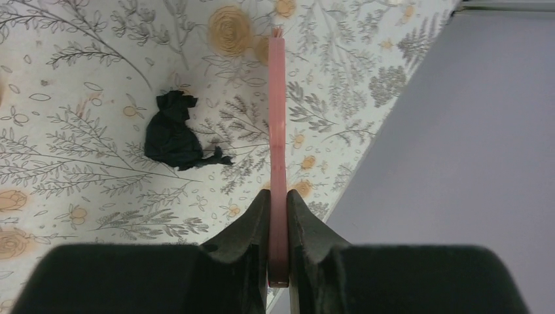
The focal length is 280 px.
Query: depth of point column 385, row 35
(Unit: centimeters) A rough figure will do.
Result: The camera is 32 cm from point column 385, row 35.
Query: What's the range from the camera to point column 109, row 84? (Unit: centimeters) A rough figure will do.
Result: The camera is 20 cm from point column 109, row 84.
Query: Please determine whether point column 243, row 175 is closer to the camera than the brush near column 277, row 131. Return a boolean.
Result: False
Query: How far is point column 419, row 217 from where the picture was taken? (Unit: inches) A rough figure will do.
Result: Around 15 in.
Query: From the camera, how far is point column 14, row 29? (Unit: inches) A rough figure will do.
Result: Point column 14, row 29 sits about 7 in away.
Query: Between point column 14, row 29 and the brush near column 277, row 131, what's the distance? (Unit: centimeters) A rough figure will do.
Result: Roughly 17 cm in a straight line.
